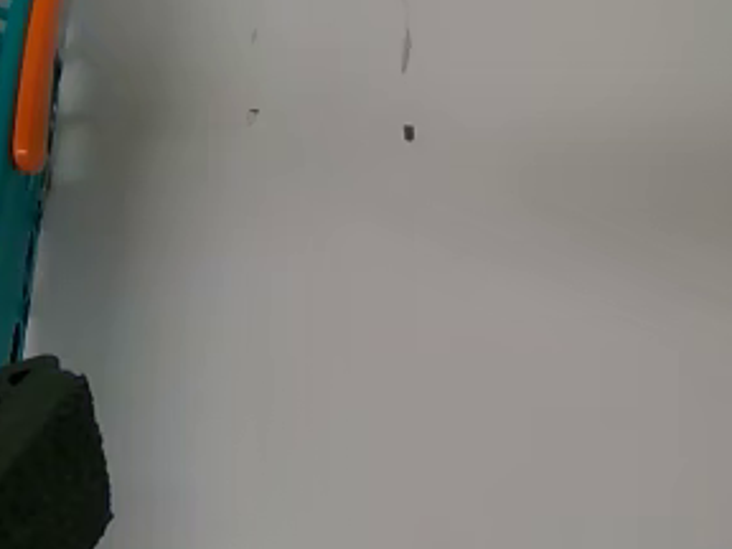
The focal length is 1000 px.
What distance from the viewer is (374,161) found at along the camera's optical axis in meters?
0.379

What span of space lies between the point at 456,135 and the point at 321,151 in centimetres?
5.1

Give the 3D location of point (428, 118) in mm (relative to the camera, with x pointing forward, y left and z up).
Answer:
(384, -25, 60)

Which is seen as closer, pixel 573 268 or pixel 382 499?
pixel 382 499

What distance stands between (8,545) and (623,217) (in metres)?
0.304

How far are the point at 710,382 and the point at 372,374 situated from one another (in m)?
0.123

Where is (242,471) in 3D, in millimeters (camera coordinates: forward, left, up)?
(343, 40, -66)

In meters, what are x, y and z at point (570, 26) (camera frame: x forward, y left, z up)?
(0.397, -0.083, 0.101)

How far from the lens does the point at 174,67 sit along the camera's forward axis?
0.393 metres

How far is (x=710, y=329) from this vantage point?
0.355m

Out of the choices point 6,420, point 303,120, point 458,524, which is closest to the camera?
point 6,420

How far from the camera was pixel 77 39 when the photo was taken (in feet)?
1.303

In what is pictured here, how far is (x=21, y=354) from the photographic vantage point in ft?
1.177

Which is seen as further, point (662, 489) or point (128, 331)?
point (128, 331)

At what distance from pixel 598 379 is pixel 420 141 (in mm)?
113

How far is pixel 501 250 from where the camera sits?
1.202 feet

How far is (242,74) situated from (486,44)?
0.095m

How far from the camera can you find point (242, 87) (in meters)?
0.389

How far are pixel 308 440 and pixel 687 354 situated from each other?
140mm

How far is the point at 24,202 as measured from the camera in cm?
33.5

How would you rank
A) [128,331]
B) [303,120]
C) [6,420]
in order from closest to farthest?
[6,420] < [128,331] < [303,120]

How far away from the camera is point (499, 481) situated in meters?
0.339
